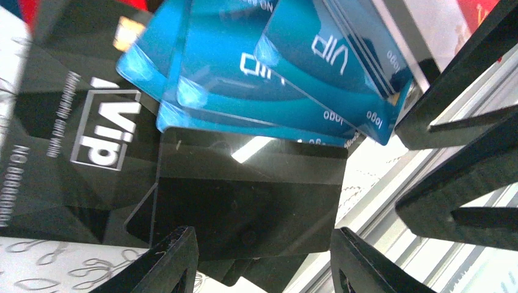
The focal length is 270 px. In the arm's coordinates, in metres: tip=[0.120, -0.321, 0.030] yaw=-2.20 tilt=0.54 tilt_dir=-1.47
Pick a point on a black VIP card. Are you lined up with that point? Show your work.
Black VIP card: pixel (248, 187)
Going straight down, the gripper lands at: (246, 222)
Error right in the image ≈ 0.001 m
Error up in the image ≈ 0.016 m
Image right, in the arm's axes = (cos(yaw), sin(yaw)) = (cos(-2.20), sin(-2.20)) = (-0.589, -0.808)
Image up, in the arm's axes = (-sin(yaw), cos(yaw)) = (0.808, -0.589)
Move = error right · image right + error up · image up = 0.001 · (-0.589, -0.808) + 0.016 · (0.808, -0.589) = (0.012, -0.010) m
Goal = tip + move = (0.120, -0.321) + (0.012, -0.010) = (0.132, -0.331) m
Distance to move = √(0.012² + (-0.010)²) = 0.016 m
Lined up (within 0.02 m)? 0.016 < 0.02, so yes
